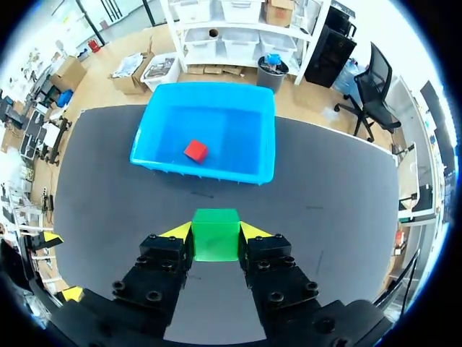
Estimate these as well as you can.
To touch the green cube near x=215, y=225, would the camera have to travel farther than the red cube near x=196, y=150 is from it?
no
Suppose a life-size photo of the blue plastic box near x=228, y=117 is scaled to the real-world size of the red cube near x=196, y=150. Does it get reduced?
yes
Which would leave more of the scene visible when the robot holds it up to its camera, the red cube near x=196, y=150 or the blue plastic box near x=228, y=117?
the red cube
If the photo were flipped upside down, which of the red cube near x=196, y=150 or the green cube near x=215, y=225 would end up nearer the top edge?
the green cube
